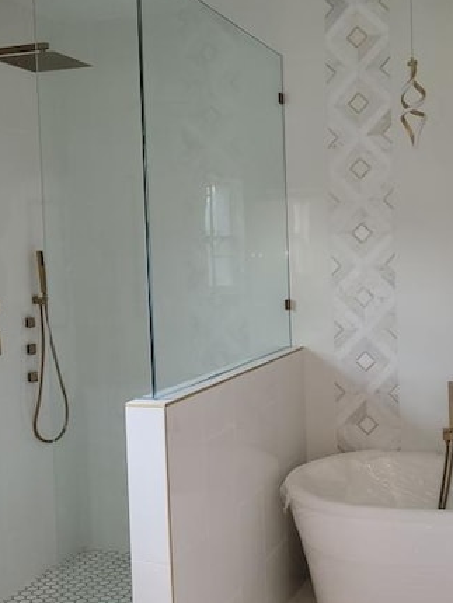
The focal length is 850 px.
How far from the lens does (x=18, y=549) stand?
12.0 ft

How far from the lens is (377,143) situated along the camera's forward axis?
3732mm

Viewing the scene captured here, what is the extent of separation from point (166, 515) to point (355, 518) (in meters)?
0.80

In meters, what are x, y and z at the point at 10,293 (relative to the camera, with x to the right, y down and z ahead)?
(-0.91, -0.03, 3.67)

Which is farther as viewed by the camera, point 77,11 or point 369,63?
point 369,63

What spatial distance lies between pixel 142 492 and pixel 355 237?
1693 millimetres

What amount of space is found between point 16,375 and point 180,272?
1143 mm

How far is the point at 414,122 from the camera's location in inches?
145

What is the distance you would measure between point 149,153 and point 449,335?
65.9 inches

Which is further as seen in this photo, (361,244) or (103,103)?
(361,244)

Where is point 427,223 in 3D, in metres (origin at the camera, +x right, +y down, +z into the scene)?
(0.88, -0.34, 3.67)

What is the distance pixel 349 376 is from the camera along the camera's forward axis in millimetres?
3849

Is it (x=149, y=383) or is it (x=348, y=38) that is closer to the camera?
(x=149, y=383)

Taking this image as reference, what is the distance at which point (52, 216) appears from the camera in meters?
3.07

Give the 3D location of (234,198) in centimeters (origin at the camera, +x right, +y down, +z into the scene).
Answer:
(4, -41, 340)

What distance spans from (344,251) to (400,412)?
76 cm

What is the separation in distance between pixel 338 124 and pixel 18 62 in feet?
4.62

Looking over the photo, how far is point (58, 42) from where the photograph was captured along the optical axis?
2805 millimetres

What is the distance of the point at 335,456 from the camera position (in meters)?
3.64

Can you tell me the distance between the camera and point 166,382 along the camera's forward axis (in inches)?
108

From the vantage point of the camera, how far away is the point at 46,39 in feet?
9.23
